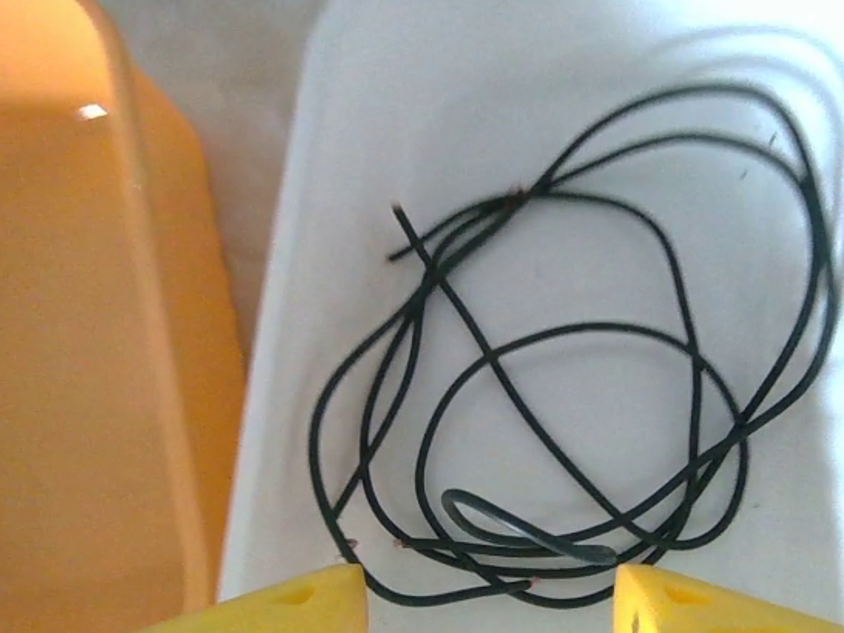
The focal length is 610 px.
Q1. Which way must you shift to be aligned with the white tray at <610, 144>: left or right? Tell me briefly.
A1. From what I can see, right.

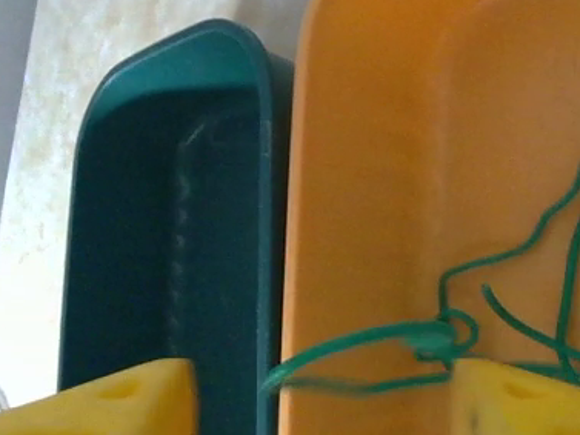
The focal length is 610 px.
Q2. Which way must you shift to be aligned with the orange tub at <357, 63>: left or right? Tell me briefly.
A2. From what I can see, right.

